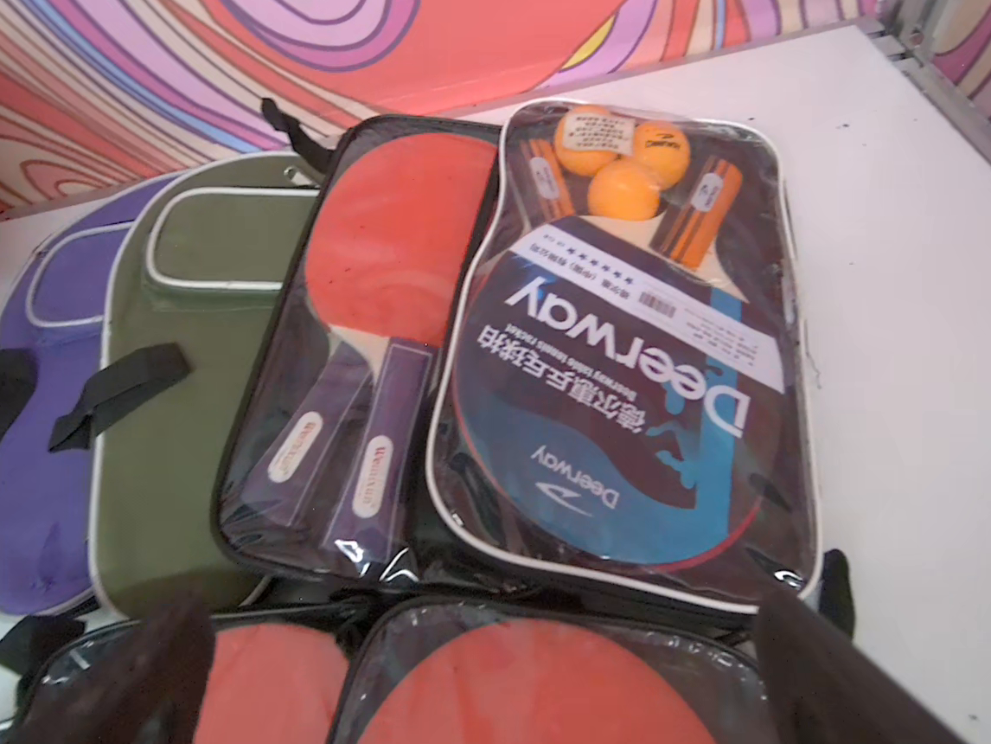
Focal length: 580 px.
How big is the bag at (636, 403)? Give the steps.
Physical size ~ 25.4 cm
Edges: (610, 593), (677, 117)
Apparent size = sqrt((677 - 610)**2 + (593 - 117)**2) = 481 px
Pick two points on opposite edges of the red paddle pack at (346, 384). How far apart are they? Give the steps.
Physical size ~ 26.9 cm
Edges: (310, 576), (398, 116)
Apparent size = sqrt((398 - 310)**2 + (576 - 116)**2) = 468 px
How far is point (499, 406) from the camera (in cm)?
25.6
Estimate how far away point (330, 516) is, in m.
0.254
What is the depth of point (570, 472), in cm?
24.4
